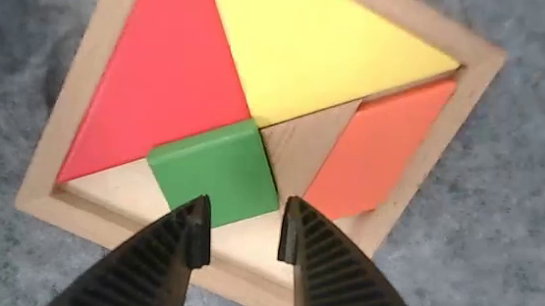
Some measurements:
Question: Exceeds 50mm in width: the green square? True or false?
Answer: False

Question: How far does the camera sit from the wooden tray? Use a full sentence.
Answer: From where the picture was taken, the wooden tray is about 142mm away.

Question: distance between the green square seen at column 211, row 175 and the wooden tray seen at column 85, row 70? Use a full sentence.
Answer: The distance from the green square to the wooden tray is 53mm.

